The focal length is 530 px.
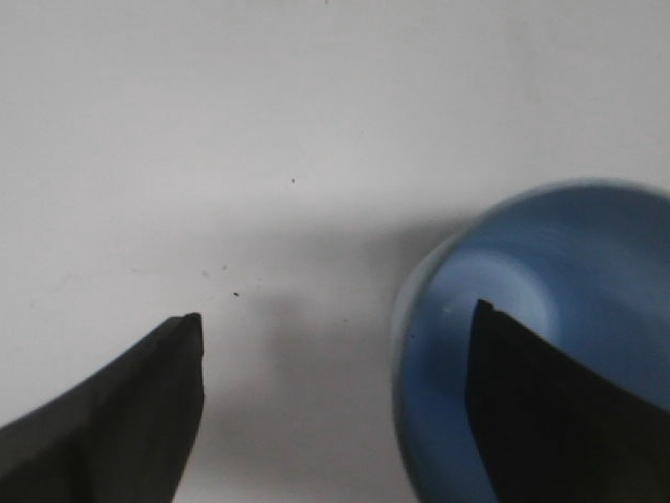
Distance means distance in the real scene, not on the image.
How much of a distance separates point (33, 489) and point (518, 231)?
0.490 feet

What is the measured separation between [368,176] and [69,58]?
10.8 cm

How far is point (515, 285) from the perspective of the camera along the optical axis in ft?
0.57

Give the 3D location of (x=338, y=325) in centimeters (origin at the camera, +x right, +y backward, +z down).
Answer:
(0.1, -17.7, 2.4)

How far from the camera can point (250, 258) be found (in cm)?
17.6

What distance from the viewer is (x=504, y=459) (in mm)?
104

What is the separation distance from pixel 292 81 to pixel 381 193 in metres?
0.05

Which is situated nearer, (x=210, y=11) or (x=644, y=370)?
(x=644, y=370)

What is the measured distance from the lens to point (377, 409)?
0.18 m

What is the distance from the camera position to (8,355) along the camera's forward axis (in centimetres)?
17.2

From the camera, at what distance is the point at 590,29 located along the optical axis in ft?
0.60

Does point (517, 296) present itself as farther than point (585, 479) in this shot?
Yes

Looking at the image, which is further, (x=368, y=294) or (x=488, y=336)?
(x=368, y=294)

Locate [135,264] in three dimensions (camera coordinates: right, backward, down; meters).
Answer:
(-0.065, -0.174, 0.004)

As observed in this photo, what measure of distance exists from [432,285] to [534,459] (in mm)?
86

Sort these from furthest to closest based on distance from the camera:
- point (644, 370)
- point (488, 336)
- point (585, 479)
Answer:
point (644, 370), point (488, 336), point (585, 479)

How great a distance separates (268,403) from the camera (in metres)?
0.17

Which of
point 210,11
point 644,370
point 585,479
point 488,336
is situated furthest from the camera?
point 210,11

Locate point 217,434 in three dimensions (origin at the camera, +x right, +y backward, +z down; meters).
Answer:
(-0.038, -0.174, 0.059)

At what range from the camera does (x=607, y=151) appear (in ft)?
0.60

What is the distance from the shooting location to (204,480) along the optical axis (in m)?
0.17

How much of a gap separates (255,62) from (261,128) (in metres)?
0.02

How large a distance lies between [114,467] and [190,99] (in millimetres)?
130
